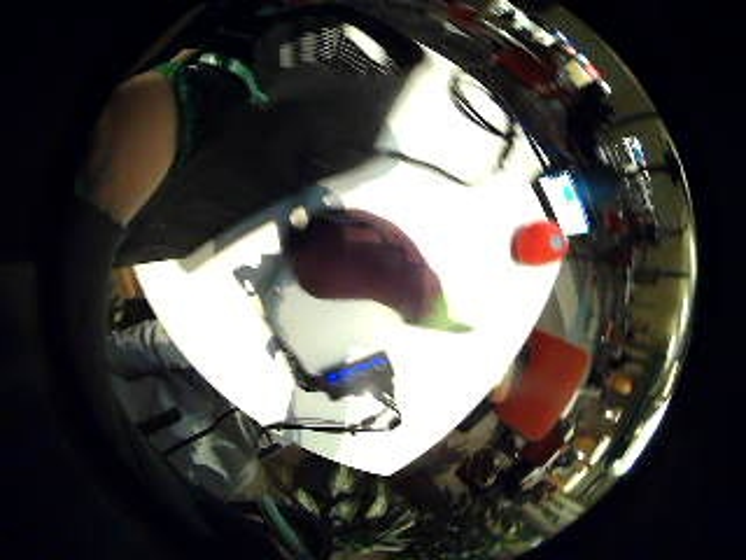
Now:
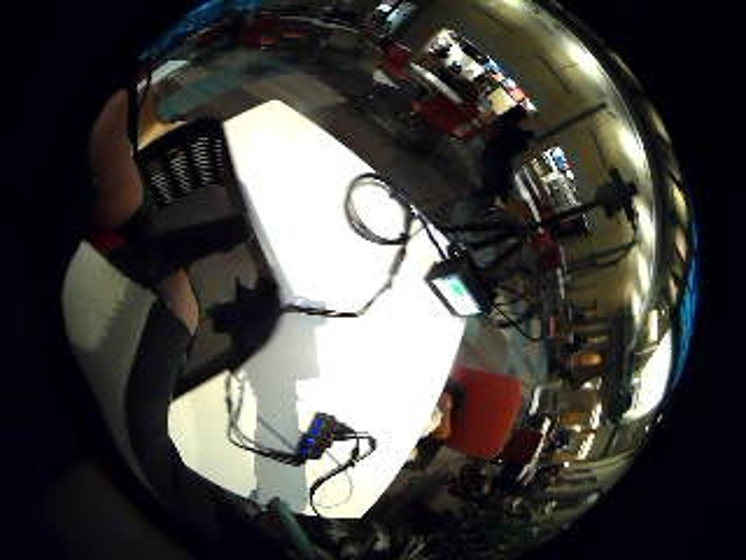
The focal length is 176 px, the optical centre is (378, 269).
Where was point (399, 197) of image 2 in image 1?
[500, 98]
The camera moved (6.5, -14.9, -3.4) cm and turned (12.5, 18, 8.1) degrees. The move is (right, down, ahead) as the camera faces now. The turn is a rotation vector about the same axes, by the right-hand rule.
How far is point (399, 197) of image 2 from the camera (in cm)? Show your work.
Match in image 1: (500, 98)
Lens distortion: too large to triangulate
Depth ≈ 35.8 cm
